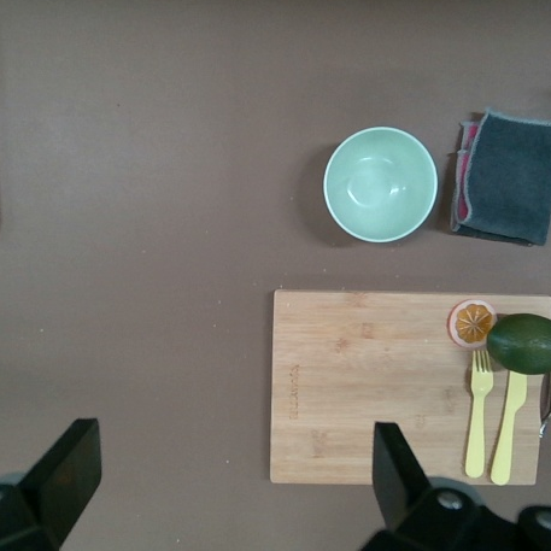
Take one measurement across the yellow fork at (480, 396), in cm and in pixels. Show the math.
Real size ≈ 15.8 cm
Opposite edges: (475, 477), (483, 350)
Size in pixels = sqrt((483 - 475)^2 + (477 - 350)^2) = 127 px
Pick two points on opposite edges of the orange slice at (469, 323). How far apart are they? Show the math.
Real size ≈ 5.8 cm
Opposite edges: (459, 345), (481, 300)
Size in pixels = sqrt((481 - 459)^2 + (345 - 300)^2) = 50 px
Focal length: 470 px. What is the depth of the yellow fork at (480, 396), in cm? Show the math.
Distance = focal length * real size / size in pixels = 470 * 15.8 / 127 = 58.5 cm
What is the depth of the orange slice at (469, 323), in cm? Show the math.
Distance = focal length * real size / size in pixels = 470 * 5.8 / 50 = 54.5 cm
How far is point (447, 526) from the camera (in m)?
0.096
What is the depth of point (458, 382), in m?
0.554
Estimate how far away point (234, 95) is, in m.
0.530
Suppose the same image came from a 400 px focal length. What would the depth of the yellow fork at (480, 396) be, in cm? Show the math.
Distance = focal length * real size / size in pixels = 400 * 15.8 / 127 = 49.8 cm
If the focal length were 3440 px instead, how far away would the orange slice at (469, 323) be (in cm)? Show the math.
Distance = focal length * real size / size in pixels = 3440 * 5.8 / 50 = 399.0 cm
